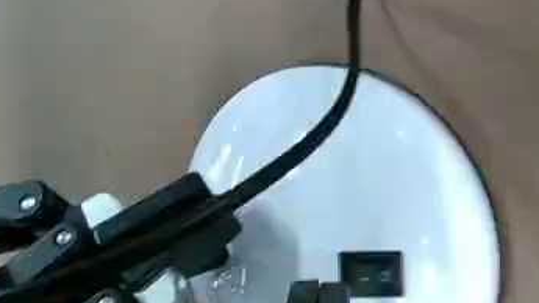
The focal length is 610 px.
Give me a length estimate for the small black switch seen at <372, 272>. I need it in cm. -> 2.3 cm
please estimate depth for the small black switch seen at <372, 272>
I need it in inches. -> 8.3 in
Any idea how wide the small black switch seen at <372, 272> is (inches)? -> 0.6 in
